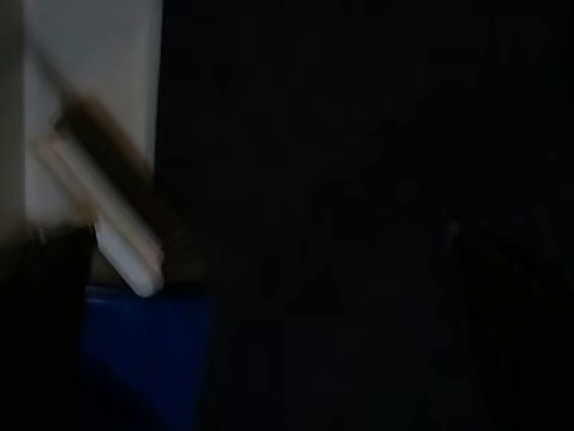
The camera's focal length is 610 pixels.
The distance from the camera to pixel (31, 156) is 690 millimetres.
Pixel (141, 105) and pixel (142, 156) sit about 70 millimetres from each other.
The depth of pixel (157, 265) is 714 millimetres.
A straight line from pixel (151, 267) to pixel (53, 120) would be 206 millimetres long.
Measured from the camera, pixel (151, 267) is 710 millimetres away.
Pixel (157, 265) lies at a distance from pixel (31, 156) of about 198 millimetres.
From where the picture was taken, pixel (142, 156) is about 709 millimetres away.
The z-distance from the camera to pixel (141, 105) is 664 millimetres.
